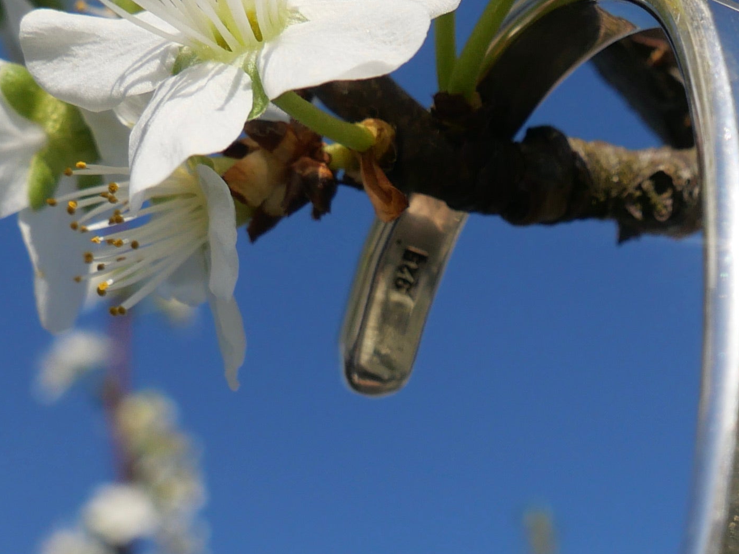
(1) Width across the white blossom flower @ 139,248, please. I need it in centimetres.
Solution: 2.1 centimetres.
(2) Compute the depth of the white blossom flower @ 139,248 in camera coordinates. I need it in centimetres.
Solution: 12.2 centimetres.
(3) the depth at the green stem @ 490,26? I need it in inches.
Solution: 4.5 inches.
